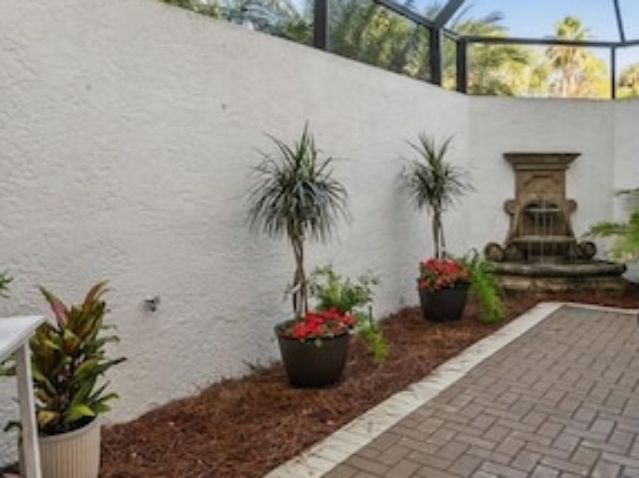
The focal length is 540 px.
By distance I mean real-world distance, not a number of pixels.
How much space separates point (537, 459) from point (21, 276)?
2.83 meters

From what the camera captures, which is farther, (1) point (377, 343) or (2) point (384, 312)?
(2) point (384, 312)

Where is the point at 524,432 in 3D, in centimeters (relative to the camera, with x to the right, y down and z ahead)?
(117, 109, 326)

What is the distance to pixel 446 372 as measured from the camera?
4253 mm

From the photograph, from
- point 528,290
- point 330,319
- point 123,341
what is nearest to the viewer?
point 123,341

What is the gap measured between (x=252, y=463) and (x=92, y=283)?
4.36ft

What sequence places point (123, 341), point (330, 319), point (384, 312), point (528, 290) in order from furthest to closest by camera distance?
point (528, 290) > point (384, 312) > point (330, 319) > point (123, 341)

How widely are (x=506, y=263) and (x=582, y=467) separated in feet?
15.5

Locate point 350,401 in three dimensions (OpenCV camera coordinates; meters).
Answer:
(0.19, 1.05, 3.67)

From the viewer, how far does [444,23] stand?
6.67 m

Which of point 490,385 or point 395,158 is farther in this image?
point 395,158

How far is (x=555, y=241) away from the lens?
24.7 ft

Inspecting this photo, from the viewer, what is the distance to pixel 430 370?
14.1ft

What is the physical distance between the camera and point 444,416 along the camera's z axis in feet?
11.4

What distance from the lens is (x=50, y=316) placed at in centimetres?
285

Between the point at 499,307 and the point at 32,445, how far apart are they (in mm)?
4760

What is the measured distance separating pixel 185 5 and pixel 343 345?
262 cm

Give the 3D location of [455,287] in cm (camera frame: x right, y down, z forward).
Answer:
(137, 47, 563)

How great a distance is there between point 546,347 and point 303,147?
2.76 m

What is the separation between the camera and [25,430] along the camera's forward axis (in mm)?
2032

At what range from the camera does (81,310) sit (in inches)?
99.7

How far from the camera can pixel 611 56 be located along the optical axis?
25.0 ft

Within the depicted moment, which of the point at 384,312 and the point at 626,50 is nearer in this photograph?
the point at 384,312
